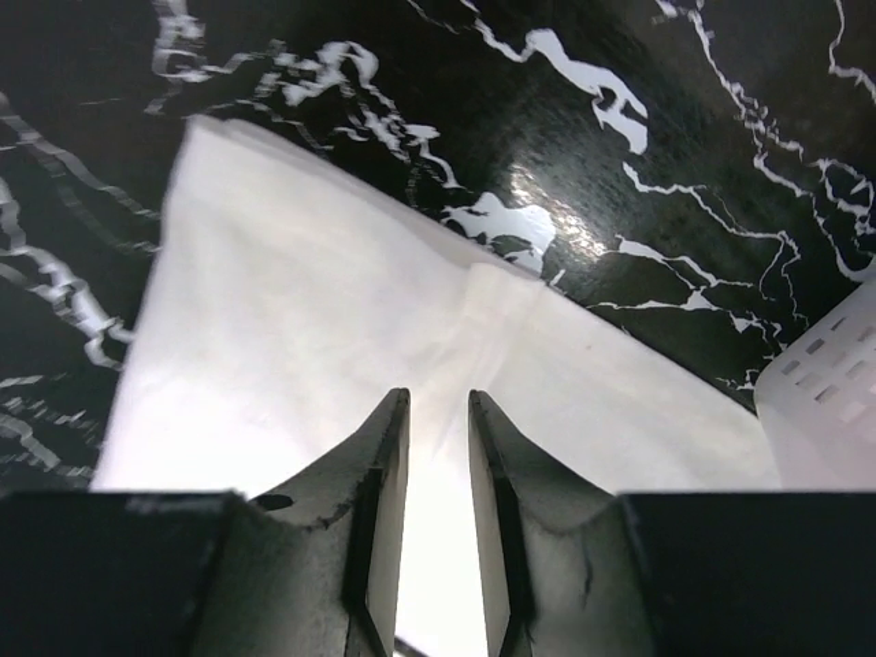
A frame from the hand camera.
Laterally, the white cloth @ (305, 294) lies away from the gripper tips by 50mm to the left.
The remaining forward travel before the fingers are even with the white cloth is 61mm.
